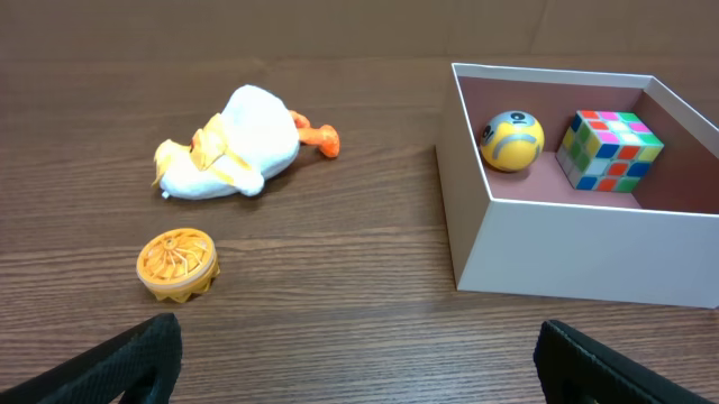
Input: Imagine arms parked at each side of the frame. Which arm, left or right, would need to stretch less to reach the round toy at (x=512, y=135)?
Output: right
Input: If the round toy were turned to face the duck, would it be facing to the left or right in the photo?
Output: left
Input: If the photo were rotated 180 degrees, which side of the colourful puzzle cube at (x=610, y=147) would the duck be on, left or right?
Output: right
